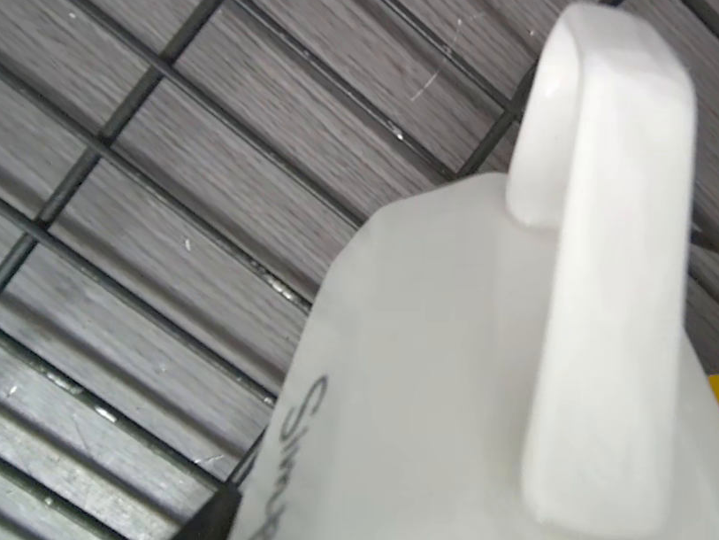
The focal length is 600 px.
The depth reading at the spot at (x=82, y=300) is 20 centimetres.
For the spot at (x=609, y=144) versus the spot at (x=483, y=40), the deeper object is the spot at (x=483, y=40).
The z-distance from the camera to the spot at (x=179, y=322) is 20 centimetres.
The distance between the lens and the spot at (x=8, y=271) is 20 centimetres.
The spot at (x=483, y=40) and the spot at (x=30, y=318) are 15 centimetres apart.
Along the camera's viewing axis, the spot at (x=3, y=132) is 19 centimetres out.
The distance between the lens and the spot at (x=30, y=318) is 20 centimetres.
